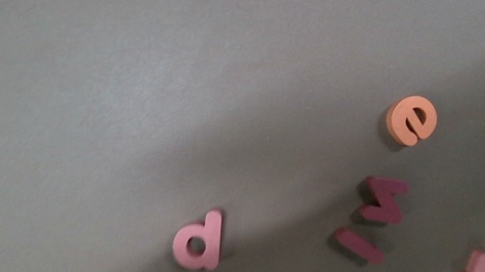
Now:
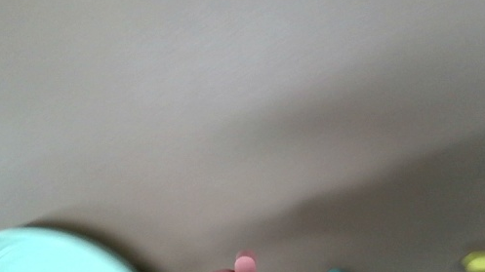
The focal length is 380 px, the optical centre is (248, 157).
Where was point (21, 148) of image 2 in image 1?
out of view
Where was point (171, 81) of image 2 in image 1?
out of view
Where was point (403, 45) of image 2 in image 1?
[201, 114]
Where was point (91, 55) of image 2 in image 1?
out of view
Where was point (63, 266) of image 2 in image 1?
out of view
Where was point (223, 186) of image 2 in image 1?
out of view
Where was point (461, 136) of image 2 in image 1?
[276, 209]
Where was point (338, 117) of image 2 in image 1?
[139, 198]
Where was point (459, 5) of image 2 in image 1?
[253, 70]
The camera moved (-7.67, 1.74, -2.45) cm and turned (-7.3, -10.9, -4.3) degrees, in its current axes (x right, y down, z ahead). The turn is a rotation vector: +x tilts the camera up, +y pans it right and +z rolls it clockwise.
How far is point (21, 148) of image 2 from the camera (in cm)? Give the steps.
Same point in image 1: out of view, so can't triangulate
Estimated depth ≈ 27.4 cm
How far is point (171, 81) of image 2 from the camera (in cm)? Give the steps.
Same point in image 1: out of view, so can't triangulate
Estimated depth ≈ 24.8 cm
